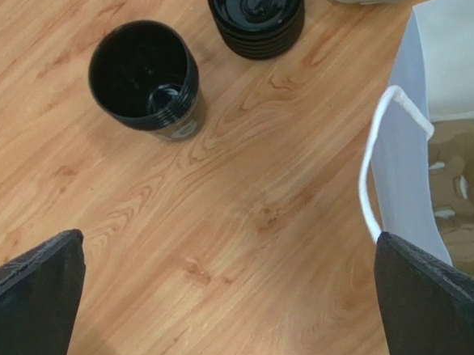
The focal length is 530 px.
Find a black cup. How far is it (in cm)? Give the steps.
Position in the image: (142, 62)
Edges: (134, 21), (152, 133)
Size in the image = √((152 - 134)² + (133 - 21)²) = 113 px
Actual size ≈ 9.7 cm
Distance = focal length · actual size / size in the image = 530 · 9.7 / 113 = 45.5 cm
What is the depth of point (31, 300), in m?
0.108
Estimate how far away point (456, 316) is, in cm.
9.3
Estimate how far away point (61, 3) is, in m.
0.610
